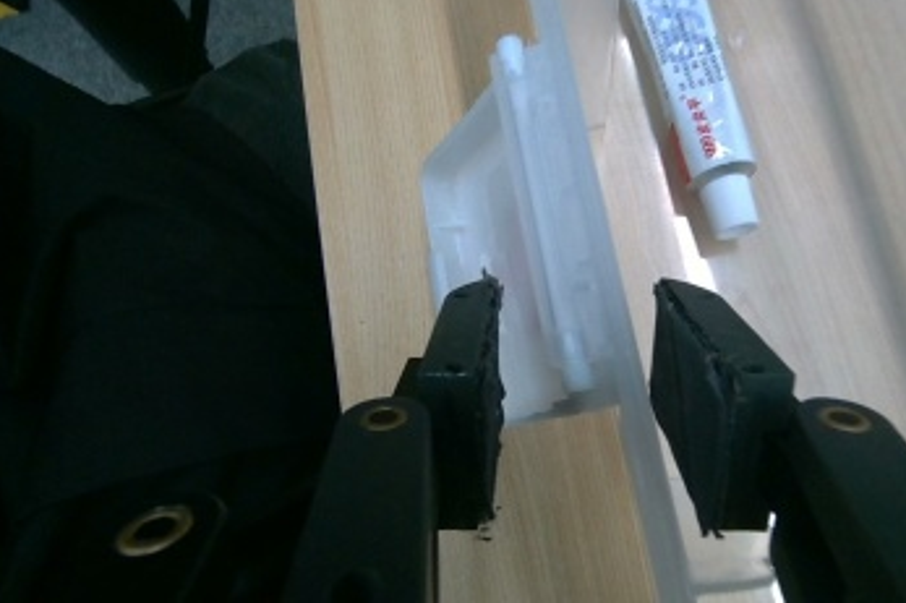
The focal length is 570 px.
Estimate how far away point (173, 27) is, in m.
0.409
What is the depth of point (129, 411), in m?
0.190
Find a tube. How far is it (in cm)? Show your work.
Location: (669, 9)
Edge pixels: (670, 111), (731, 90)
Apparent span = √((731 − 670)² + (111 − 90)²) = 65 px
Real span ≈ 2.0 cm
Depth = focal length × real span / apparent span = 570 × 2.0 / 65 = 17.5 cm
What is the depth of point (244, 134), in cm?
30.9
